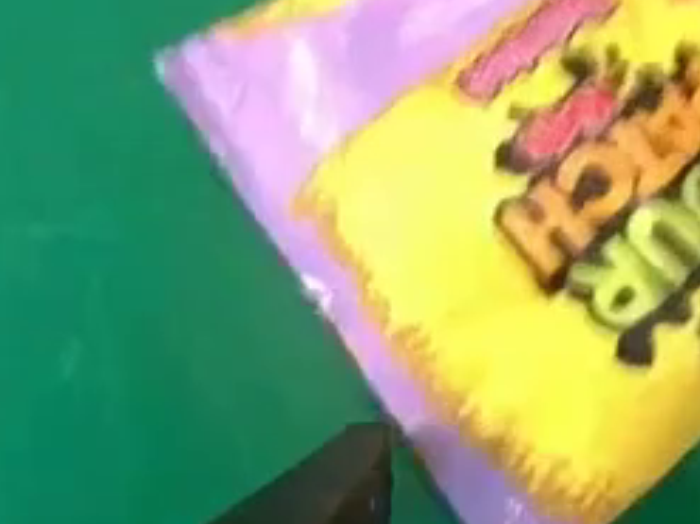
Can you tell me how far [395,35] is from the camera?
120 mm

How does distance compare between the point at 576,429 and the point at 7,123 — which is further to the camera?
the point at 7,123

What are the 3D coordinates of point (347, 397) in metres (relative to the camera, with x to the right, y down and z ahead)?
(0.000, 0.017, 0.116)

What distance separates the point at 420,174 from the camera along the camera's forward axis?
0.113m

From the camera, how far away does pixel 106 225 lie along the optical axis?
0.123 m

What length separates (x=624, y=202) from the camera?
0.355 feet

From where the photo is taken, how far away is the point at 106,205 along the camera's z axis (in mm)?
123

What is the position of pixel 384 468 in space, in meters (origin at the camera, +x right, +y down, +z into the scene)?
(0.004, 0.022, 0.096)

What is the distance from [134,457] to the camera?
4.53 inches

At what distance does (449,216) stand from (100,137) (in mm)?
47

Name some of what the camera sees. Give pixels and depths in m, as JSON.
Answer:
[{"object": "yellow candy packet", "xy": [582, 188], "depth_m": 0.109}]

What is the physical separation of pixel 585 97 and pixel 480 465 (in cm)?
4.7

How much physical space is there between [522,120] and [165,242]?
0.048m

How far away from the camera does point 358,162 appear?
115 mm

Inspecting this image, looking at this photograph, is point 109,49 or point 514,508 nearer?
point 514,508

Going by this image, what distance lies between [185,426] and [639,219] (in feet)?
0.199

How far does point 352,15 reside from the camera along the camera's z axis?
0.123 metres
